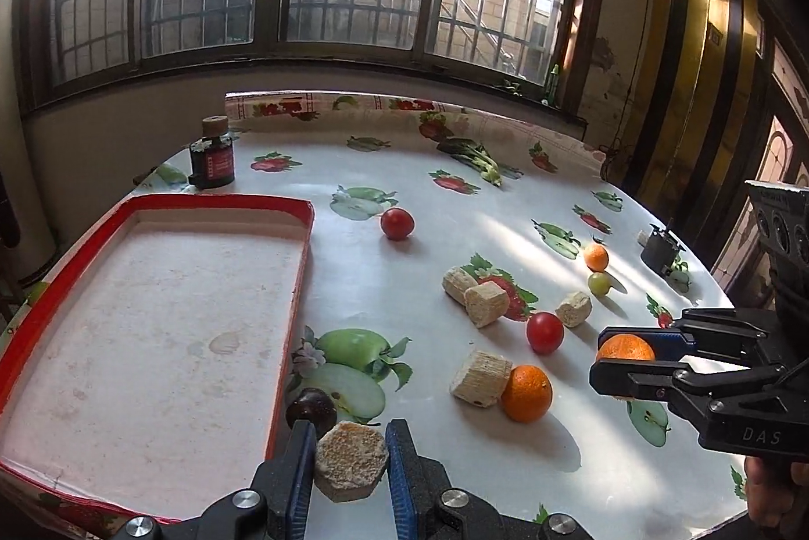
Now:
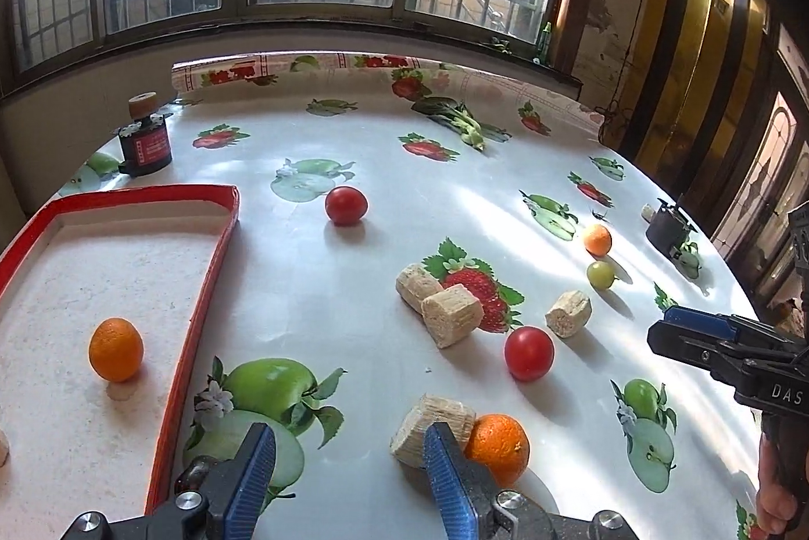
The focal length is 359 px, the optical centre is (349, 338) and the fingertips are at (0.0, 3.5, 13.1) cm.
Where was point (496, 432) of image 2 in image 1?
[528, 373]
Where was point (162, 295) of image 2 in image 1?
[252, 279]
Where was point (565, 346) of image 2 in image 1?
[571, 333]
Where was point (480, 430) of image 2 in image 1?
[517, 373]
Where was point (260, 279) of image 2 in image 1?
[332, 274]
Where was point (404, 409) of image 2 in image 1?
[457, 366]
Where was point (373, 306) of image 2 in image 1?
[424, 297]
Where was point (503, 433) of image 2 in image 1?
[533, 374]
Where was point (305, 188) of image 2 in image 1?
[359, 210]
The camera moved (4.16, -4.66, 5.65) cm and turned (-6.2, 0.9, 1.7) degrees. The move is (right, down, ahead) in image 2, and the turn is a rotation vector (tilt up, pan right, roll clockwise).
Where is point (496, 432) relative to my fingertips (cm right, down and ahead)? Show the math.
In image 1: (528, 373)
Lens distortion: noticeable, but triangulation still works here
With the camera's turn undone = (528, 373) rotated by (6.2, -0.9, -1.7) degrees = (521, 329)
Parallax in y = 329 - 432 = -103 px
Pixels from centre = 329 - 338 = -9 px
Depth = (focal length * move down - pixels from centre * move ahead) / parallax = (359 * (-4.66) - (-9) * 5.65) / (-103) = (-1672.94 - (-50.85)) / (-103) = -1622.09 / (-103) = 15.7 cm
Right of the camera: about 7.0 cm
Down from the camera: about 4.5 cm
From the fingertips = (right, down, depth) - fingertips = (7.0, 4.5, 15.7) - (0.0, 3.5, 13.1) = (7.0, 1.0, 2.6) cm
Would the fingertips close on that exact spot? no
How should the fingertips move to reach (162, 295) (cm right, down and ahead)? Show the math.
In image 1: (252, 279)
Lens distortion: too large to triangulate
Depth by eye: about 21.9 cm
Right of the camera: about -12.6 cm
Down from the camera: about -2.9 cm
From the fingertips = (right, down, depth) - fingertips = (-12.6, -2.9, 21.9) - (0.0, 3.5, 13.1) = (-12.6, -6.4, 8.8) cm
Would the fingertips close on that exact spot? no
